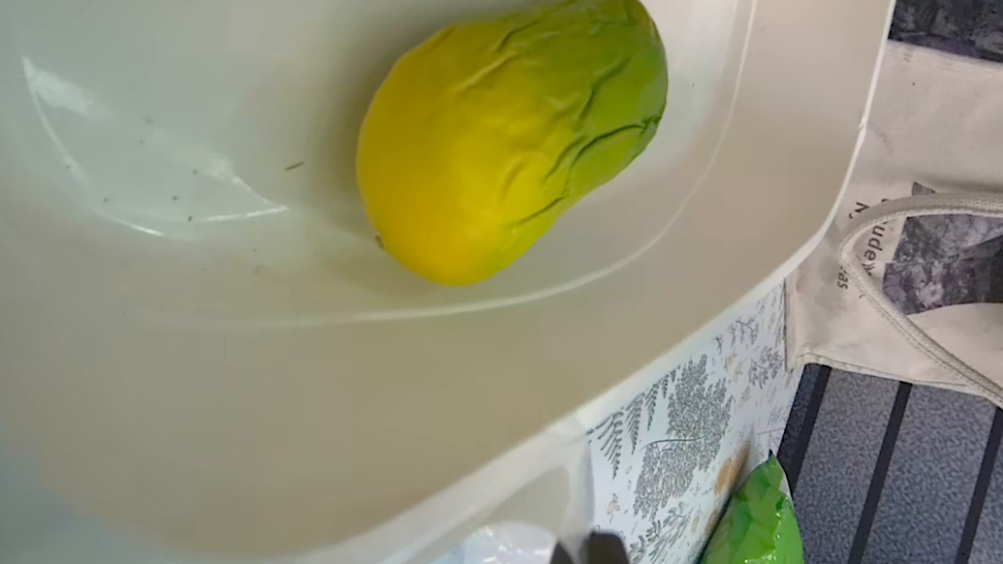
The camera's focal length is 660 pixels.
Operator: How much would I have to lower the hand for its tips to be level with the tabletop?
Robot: The tips are 11.1 centimeters up.
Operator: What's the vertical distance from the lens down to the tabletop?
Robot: The camera is at 15.0 centimeters.
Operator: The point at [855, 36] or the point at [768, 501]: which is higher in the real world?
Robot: The point at [855, 36] is higher.
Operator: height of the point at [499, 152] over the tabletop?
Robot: It's 5.1 centimeters up.
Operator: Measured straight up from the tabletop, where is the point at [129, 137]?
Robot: It's 0.0 centimeters up.
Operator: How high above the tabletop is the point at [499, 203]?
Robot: It's 5.4 centimeters up.
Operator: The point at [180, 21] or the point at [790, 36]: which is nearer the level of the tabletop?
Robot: It's the point at [180, 21].
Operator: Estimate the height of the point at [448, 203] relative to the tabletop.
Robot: It's 4.8 centimeters up.
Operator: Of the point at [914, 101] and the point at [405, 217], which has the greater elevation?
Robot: The point at [914, 101] is higher.
